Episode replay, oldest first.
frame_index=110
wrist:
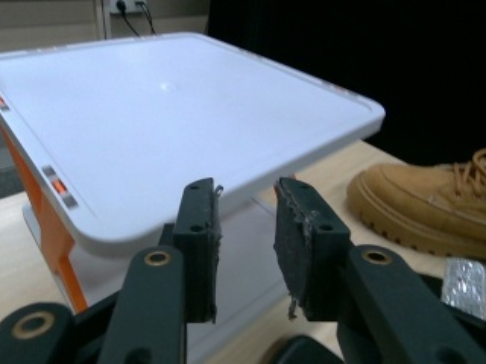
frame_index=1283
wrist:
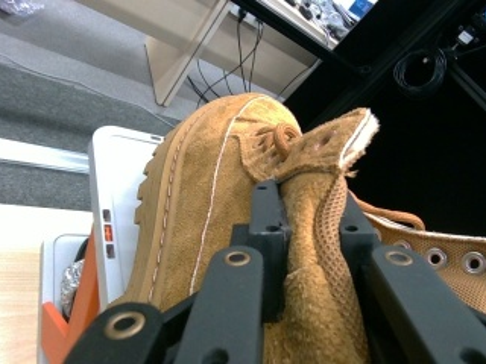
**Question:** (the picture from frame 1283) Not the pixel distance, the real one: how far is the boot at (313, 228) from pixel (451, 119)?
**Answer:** My estimate is 1151 mm.

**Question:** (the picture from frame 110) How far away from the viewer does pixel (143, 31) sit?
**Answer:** About 1443 mm.

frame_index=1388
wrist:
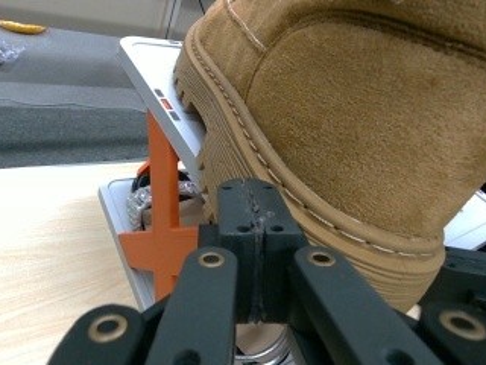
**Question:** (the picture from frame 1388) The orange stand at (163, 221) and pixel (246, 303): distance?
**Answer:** Roughly 151 mm.

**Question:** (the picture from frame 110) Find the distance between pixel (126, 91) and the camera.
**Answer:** Roughly 242 mm from the viewpoint.

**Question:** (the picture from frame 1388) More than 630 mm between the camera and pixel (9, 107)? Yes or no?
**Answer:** yes

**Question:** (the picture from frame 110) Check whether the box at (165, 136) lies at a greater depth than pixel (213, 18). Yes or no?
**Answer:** no

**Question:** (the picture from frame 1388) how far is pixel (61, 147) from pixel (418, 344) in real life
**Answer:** Best guess: 1394 mm.

